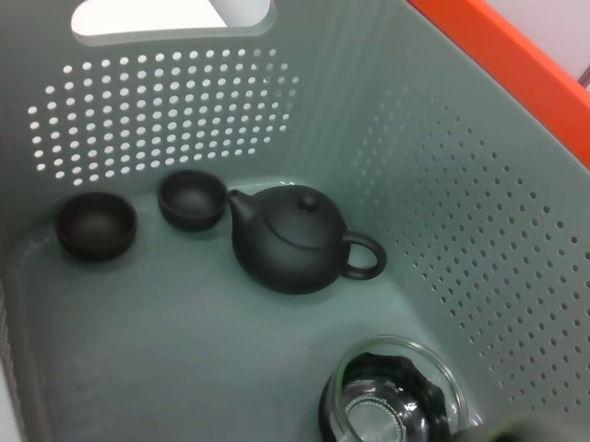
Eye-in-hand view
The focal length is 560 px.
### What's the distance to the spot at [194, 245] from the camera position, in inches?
~15.1 in

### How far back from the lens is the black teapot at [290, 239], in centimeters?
~35.9 cm

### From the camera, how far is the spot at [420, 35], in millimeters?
~333 mm

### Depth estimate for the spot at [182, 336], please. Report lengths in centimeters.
~34.1 cm

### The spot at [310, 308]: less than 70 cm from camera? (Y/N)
Y

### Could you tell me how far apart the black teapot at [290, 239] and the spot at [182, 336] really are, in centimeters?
~9.0 cm

